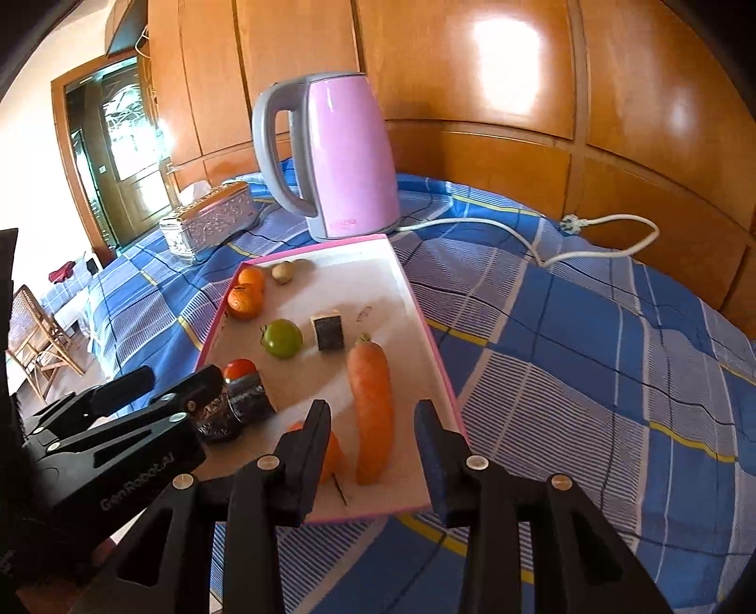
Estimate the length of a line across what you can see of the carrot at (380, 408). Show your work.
Physical size: about 2.4 cm
Endpoints: (356, 410), (394, 408)
Size in the image = sqrt((394 - 356)^2 + (410 - 408)^2) = 38 px
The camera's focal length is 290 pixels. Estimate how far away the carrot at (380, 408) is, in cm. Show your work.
Depth = focal length * physical size / size in the image = 290 * 2.4 / 38 = 18.3 cm
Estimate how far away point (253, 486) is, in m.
0.064
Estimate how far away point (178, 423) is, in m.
0.081
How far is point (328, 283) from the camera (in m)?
0.324
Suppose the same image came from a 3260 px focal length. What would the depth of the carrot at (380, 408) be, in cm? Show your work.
Depth = focal length * physical size / size in the image = 3260 * 2.4 / 38 = 205.9 cm
